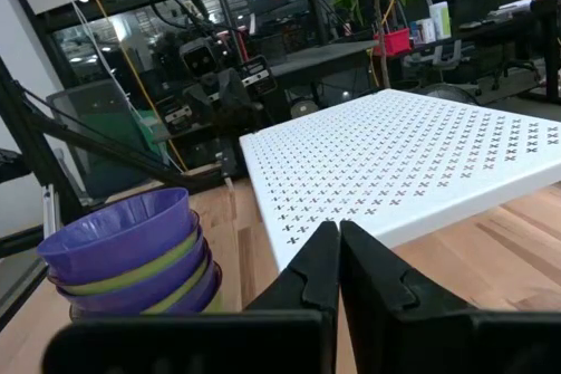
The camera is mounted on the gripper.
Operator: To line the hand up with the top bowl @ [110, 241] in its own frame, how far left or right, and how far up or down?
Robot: left: 147 mm, then down: 76 mm
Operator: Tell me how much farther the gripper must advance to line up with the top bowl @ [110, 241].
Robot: 121 mm
